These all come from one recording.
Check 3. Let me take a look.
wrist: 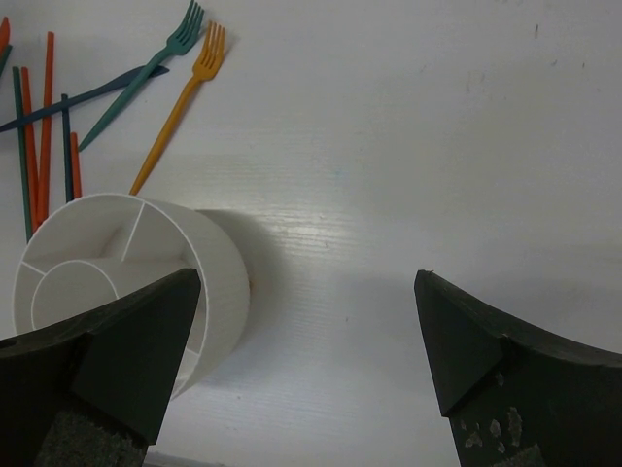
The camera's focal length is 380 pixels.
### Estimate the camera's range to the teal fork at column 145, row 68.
34.2 cm

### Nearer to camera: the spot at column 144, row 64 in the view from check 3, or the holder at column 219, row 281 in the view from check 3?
the holder at column 219, row 281 in the view from check 3

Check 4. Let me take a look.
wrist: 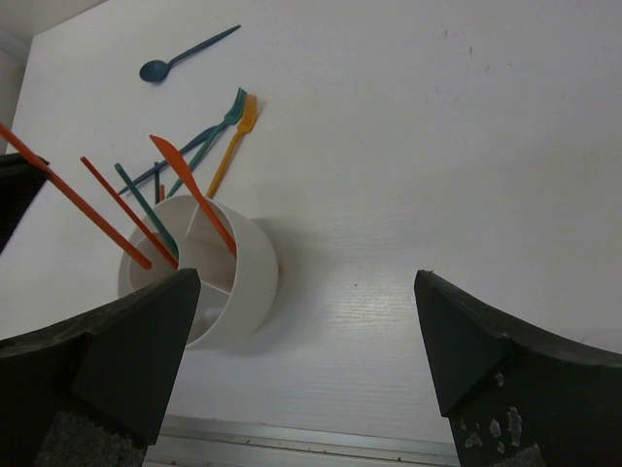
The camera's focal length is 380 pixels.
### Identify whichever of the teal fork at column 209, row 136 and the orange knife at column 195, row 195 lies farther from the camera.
the teal fork

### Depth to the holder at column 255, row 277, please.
34.1 cm

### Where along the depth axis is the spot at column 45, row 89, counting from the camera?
72.3 cm

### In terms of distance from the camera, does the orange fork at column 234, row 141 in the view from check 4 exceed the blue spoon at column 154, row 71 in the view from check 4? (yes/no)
no

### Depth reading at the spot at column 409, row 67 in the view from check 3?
30.5 cm

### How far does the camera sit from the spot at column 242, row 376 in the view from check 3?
32.3 cm

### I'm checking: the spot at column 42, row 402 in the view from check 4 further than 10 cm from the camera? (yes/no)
no

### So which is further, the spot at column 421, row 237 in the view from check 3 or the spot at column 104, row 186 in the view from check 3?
the spot at column 104, row 186 in the view from check 3

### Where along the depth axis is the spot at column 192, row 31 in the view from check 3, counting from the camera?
34.0 cm

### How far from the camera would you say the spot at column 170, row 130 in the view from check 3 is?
34.1 cm

